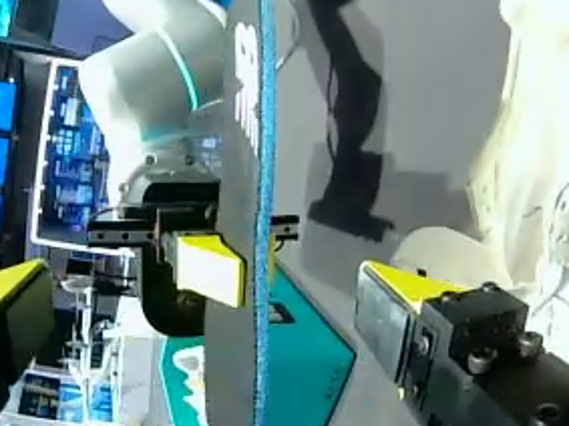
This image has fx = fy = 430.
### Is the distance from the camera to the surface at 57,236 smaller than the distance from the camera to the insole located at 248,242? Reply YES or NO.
NO

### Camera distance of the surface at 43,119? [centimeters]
Roughly 556.0 cm.

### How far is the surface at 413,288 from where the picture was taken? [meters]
Roughly 0.089 m.

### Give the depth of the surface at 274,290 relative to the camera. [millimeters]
Its depth is about 616 mm.

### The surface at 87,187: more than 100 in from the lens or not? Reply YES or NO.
YES

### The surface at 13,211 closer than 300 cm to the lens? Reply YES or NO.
NO

